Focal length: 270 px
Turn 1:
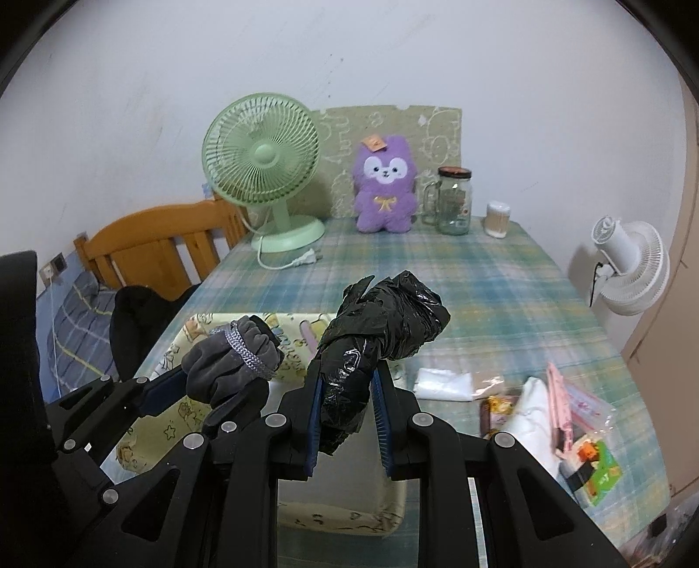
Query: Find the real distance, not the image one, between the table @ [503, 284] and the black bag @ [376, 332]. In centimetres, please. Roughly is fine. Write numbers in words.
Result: thirty-seven centimetres
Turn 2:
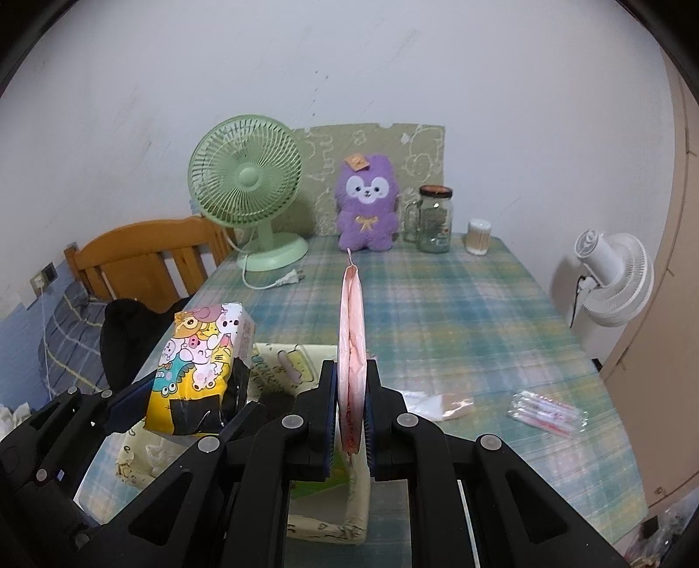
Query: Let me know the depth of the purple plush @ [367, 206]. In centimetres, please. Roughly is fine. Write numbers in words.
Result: fifty-four centimetres
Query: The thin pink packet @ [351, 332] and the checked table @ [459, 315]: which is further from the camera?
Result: the checked table
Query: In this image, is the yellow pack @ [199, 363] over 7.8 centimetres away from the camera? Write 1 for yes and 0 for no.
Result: 1
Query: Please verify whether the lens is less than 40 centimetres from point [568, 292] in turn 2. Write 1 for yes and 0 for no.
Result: 0
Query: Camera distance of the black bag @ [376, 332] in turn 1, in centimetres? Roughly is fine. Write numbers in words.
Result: eleven centimetres
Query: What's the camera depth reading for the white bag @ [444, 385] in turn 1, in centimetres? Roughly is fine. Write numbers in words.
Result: twenty-four centimetres
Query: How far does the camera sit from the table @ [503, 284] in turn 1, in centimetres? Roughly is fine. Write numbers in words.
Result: thirty-eight centimetres
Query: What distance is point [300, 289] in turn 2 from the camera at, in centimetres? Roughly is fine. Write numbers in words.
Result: forty-nine centimetres
